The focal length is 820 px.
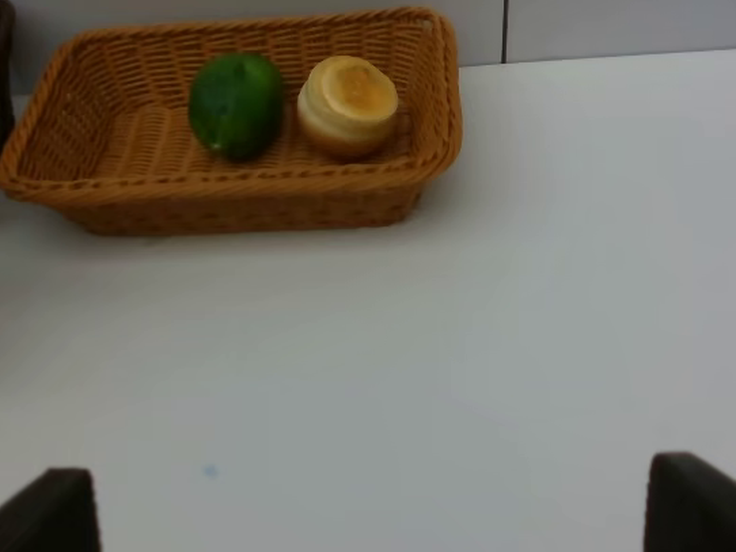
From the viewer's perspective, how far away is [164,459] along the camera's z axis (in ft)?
1.433

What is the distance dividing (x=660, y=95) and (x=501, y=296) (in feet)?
0.776

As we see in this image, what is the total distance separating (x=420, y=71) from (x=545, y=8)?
113mm

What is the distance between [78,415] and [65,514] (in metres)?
0.382

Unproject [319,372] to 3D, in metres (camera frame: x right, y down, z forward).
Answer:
(-0.028, 0.056, 0.469)

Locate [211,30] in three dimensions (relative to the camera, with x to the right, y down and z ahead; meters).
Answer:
(-0.117, -0.183, 0.616)

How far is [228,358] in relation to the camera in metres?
0.482

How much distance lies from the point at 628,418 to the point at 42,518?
1.242 feet

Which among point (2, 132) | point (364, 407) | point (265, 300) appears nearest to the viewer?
point (364, 407)

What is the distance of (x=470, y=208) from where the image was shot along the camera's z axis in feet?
1.828

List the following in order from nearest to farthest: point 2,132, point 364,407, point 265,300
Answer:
point 364,407 < point 265,300 < point 2,132

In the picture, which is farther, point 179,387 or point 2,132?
point 2,132

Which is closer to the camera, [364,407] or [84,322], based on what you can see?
[364,407]

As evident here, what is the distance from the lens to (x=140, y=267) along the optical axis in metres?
0.544

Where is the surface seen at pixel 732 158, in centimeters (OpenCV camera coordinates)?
(24.6, -7.9, 56.8)

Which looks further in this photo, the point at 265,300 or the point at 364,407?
the point at 265,300

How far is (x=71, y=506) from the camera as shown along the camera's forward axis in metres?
0.106

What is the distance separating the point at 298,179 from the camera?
0.486 meters

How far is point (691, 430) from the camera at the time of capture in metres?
0.423

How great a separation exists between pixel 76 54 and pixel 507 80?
33.1 centimetres

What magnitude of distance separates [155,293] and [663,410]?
311 millimetres

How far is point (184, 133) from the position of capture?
0.624 m

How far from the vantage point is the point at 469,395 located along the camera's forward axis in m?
0.449
